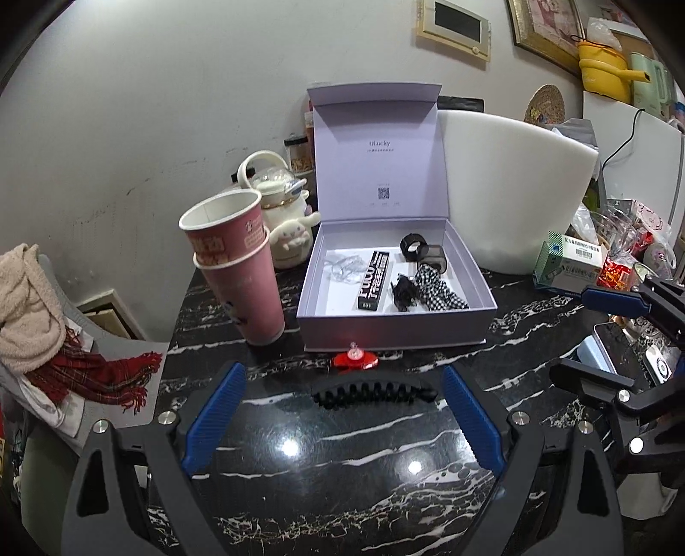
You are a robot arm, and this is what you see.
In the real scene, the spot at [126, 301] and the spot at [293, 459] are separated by 84.1 cm, point to point.
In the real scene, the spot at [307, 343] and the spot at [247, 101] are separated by 54.3 cm, point to point.
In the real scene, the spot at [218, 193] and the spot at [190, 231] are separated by 44.8 cm, point to point.
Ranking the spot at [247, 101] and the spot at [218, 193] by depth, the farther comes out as the spot at [218, 193].
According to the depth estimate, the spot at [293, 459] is 20.7 cm from the camera.
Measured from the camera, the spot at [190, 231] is 20.2 cm away.
